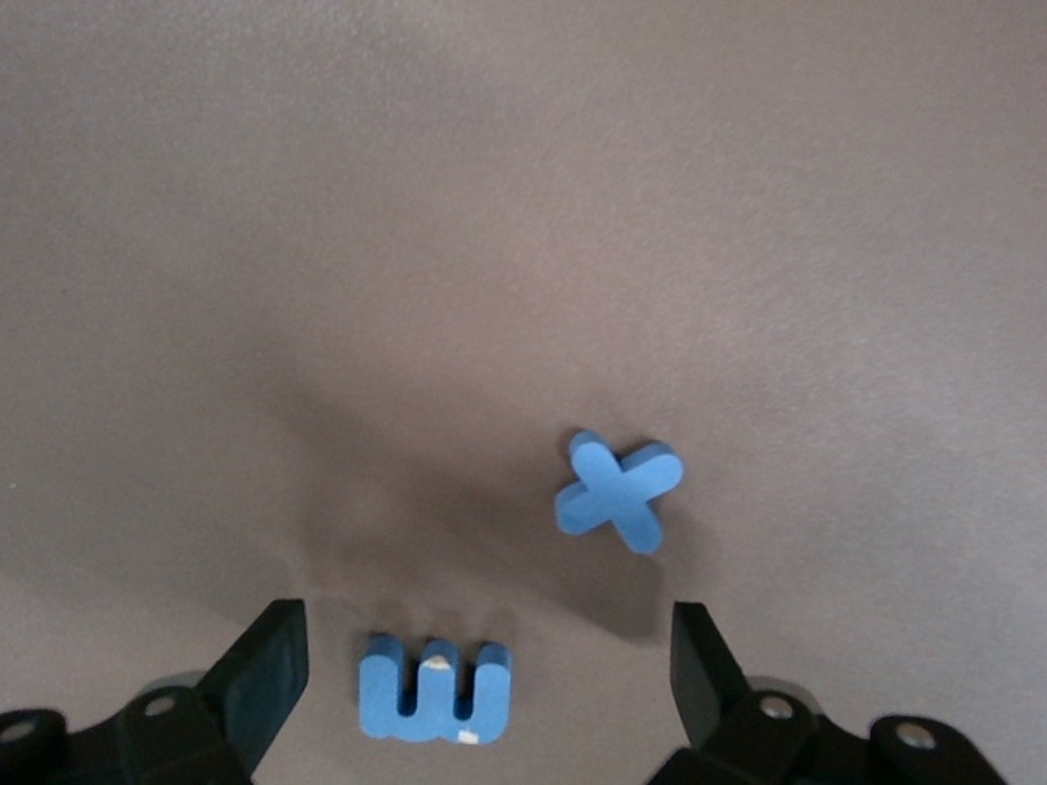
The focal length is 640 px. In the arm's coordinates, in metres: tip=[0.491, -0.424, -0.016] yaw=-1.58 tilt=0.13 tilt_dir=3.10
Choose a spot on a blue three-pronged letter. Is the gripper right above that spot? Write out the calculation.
Blue three-pronged letter: at (435, 689)
Going straight down, the gripper lands at: (488, 639)
Offset right in the image ≈ -0.012 m
Offset up in the image ≈ -0.003 m
Image right, in the arm's axes = (cos(yaw), sin(yaw)) = (cos(-1.58), sin(-1.58)) = (-0.009, -1.000)
Image up, in the arm's axes = (-sin(yaw), cos(yaw)) = (1.000, -0.009)
Move = offset right × image right + offset up × image up = -0.012 × (-0.009, -1.000) + (-0.003) × (1.000, -0.009) = (-0.003, 0.012) m
Target = tip + move = (0.491, -0.424) + (-0.003, 0.012) = (0.488, -0.412) m
Length of the move = √((-0.003)² + 0.012²) = 0.012 m
Lined up (within 0.02 m)? 0.012 < 0.02, so yes
